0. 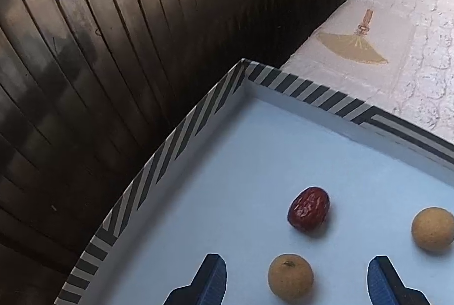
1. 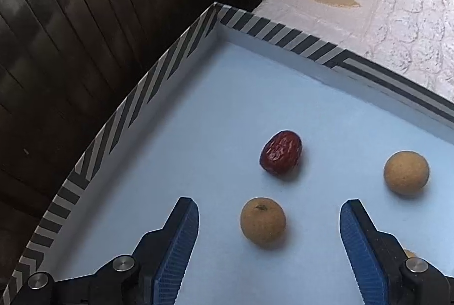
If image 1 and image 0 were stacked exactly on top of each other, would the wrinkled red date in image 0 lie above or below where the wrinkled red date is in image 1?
below
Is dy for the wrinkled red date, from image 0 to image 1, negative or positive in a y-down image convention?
negative
